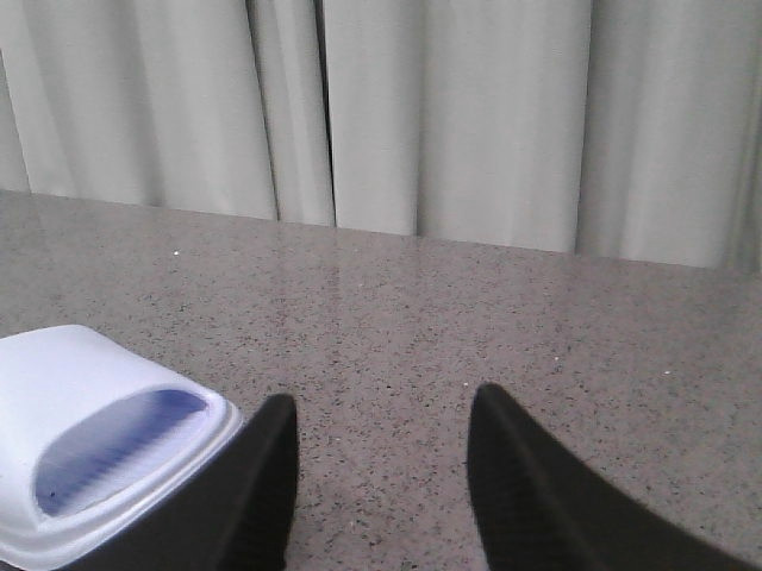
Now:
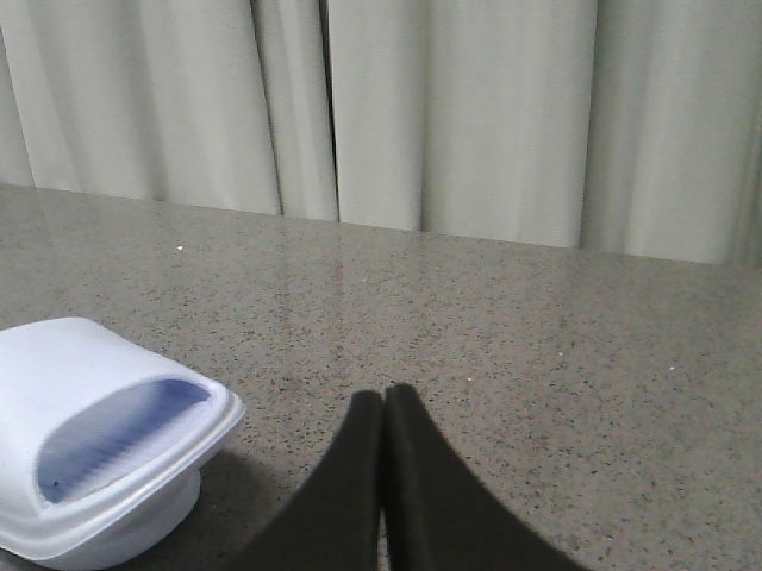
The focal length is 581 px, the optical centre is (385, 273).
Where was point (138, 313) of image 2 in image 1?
[135, 319]
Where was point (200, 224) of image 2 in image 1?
[196, 229]
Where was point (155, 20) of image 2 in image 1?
[150, 25]
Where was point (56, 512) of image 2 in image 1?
[54, 525]
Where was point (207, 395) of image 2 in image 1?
[205, 405]
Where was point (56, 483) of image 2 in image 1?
[53, 494]
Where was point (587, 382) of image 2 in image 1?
[583, 386]
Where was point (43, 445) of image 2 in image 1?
[41, 456]
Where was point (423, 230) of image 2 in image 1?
[419, 234]
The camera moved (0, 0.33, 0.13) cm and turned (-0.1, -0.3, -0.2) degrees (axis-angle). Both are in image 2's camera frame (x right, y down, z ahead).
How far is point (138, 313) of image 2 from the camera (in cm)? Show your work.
Same point in image 1: (135, 319)
Lens distortion: small
With the camera's turn undone = (135, 319) rotated by (0.1, 0.3, 0.2) degrees = (138, 317)
Shift in y = 317 - 313 = 4 px, too small to triangulate
Depth by eye ≈ 47.5 cm
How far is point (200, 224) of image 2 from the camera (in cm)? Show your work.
Same point in image 1: (196, 229)
Lens distortion: small
With the camera's turn undone = (196, 229) rotated by (0.1, 0.3, 0.2) degrees = (199, 227)
Shift in y = 227 - 224 = 3 px, too small to triangulate
Depth by eye ≈ 66.2 cm
